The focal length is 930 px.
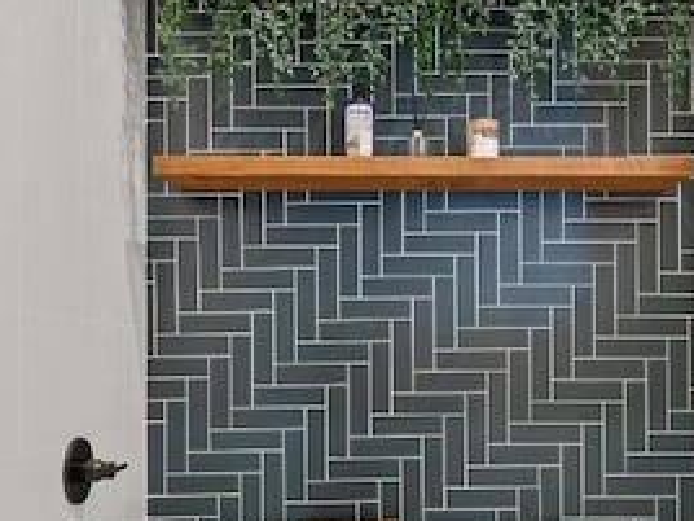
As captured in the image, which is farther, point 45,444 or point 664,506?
point 664,506

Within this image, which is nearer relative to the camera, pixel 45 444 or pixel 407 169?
pixel 45 444

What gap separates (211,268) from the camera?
2.64 m

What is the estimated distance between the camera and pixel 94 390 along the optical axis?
2.16 metres

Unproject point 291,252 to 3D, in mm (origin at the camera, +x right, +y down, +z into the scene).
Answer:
(-151, -16, 2637)

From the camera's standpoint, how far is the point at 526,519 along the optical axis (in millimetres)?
2519

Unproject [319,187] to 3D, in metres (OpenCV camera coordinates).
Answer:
(-0.07, -0.19, 2.58)

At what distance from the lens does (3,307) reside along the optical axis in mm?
1668

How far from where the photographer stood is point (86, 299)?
213 centimetres

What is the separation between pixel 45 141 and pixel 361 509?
4.24 ft

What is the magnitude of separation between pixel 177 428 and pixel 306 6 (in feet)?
3.89

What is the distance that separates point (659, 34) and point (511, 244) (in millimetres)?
706

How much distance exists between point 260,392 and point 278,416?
0.08 m

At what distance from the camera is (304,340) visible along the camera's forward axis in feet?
8.58

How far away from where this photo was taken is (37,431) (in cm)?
180

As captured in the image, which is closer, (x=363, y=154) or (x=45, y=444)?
(x=45, y=444)

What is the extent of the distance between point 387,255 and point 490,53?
2.08 ft

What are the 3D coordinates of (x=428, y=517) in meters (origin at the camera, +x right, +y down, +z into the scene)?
(0.23, 0.72, 2.54)

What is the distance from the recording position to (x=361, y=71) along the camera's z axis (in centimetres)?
262

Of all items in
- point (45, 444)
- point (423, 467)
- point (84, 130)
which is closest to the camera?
point (45, 444)

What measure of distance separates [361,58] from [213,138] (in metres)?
0.47

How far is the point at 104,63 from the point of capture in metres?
2.34

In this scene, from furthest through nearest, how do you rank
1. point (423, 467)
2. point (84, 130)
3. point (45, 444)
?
point (423, 467), point (84, 130), point (45, 444)
